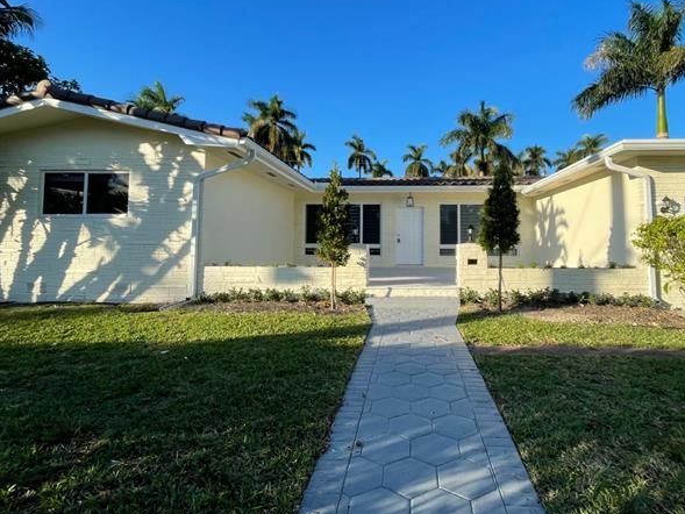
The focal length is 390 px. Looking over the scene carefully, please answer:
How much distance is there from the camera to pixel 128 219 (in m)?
8.73

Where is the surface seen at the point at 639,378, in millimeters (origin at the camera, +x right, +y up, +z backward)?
(2896, -1180, -3603)

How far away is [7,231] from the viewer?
9.17 metres

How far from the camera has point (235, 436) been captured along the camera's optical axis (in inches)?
112

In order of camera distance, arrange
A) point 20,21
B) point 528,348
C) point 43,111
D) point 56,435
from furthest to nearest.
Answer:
point 20,21, point 43,111, point 528,348, point 56,435

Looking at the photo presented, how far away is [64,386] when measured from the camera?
3977mm

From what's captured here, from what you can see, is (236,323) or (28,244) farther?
(28,244)

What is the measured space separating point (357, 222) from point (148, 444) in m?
11.7

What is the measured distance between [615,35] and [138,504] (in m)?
18.1

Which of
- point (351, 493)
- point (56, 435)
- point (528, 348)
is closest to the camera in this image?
point (351, 493)

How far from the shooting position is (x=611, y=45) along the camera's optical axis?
1288 centimetres

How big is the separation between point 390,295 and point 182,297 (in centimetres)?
427

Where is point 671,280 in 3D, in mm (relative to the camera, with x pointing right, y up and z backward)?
(5706, -417, -6201)

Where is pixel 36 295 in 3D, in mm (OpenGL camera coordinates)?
(-6195, -737, -9076)

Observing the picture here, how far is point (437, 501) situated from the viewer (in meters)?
2.10

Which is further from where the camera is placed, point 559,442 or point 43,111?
point 43,111

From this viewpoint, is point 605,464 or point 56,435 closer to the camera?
point 605,464

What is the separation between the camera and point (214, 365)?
173 inches

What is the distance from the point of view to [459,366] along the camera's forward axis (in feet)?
13.9

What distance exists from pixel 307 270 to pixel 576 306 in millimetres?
5380

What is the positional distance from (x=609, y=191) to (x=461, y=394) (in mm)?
7462

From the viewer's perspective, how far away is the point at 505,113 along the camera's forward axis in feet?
77.1

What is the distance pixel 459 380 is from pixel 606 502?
189 centimetres
